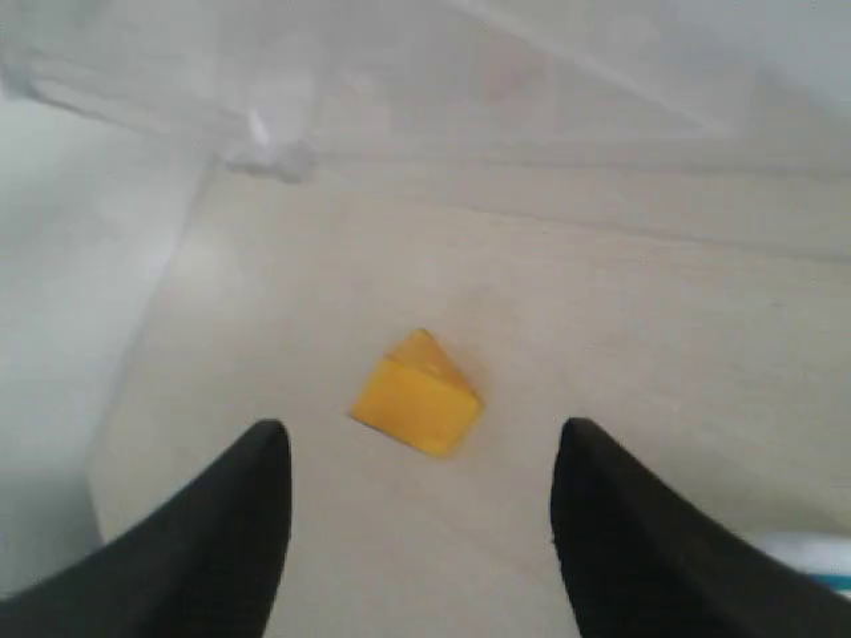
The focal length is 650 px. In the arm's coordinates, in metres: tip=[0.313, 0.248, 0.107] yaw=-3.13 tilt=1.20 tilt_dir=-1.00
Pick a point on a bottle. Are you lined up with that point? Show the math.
Bottle: pixel (814, 552)
Where the gripper would land if it went straight down: (760, 547)
Error right in the picture ~ 0.014 m
Error up in the picture ~ -0.003 m
Picture right, in the arm's axes = (cos(yaw), sin(yaw)) = (cos(-3.13), sin(-3.13)) = (-1.000, -0.012)
Picture up, in the arm's axes = (-sin(yaw), cos(yaw)) = (0.012, -1.000)
Move = error right * picture right + error up * picture up = 0.014 * (-1.000, -0.012) + (-0.003) * (0.012, -1.000) = (-0.014, 0.003) m
New position = tip + move = (0.313, 0.248) + (-0.014, 0.003) = (0.299, 0.251) m
Length of the move = sqrt((-0.014)**2 + 0.003**2) = 0.014 m
Lined up (within 0.02 m)? 0.014 < 0.02, so yes
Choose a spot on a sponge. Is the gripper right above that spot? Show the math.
Sponge: pixel (416, 396)
Where the gripper would land if it went straight down: (760, 547)
Error right in the picture ~ -0.114 m
Error up in the picture ~ 0.073 m
Picture right, in the arm's axes = (cos(yaw), sin(yaw)) = (cos(-3.13), sin(-3.13)) = (-1.000, -0.012)
Picture up, in the arm's axes = (-sin(yaw), cos(yaw)) = (0.012, -1.000)
Move = error right * picture right + error up * picture up = -0.114 * (-1.000, -0.012) + 0.073 * (0.012, -1.000) = (0.115, -0.072) m
New position = tip + move = (0.313, 0.248) + (0.115, -0.072) = (0.428, 0.176) m
Length of the move = sqrt(0.115**2 + (-0.072)**2) = 0.136 m
Lined up (within 0.02 m)? 0.136 >= 0.02, so no
